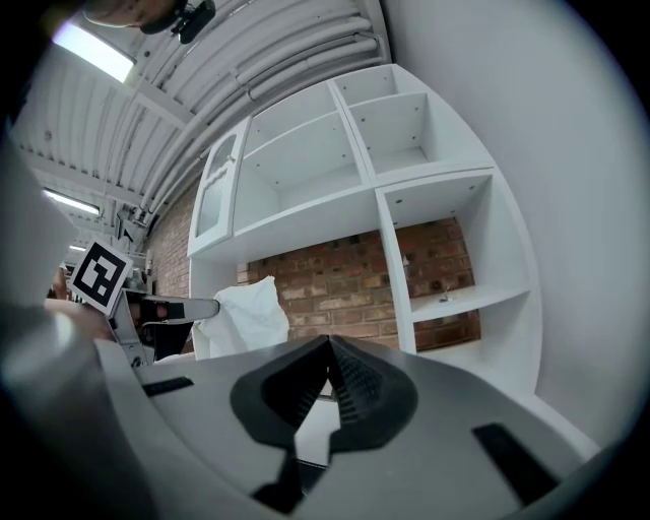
Seen from the camera, the spot at column 355, row 336 lies at a depth of 52.9 centimetres.
Seen from the camera, the spot at column 371, row 148 lies at a depth of 50.1 centimetres.
Seen from the camera, the spot at column 429, row 156 lies at a depth of 44.2 centimetres.
Seen from the camera, the spot at column 192, row 198 lies at a depth of 126.2 centimetres.
Seen from the camera, the spot at column 265, row 154 lies at a depth of 47.0 centimetres.
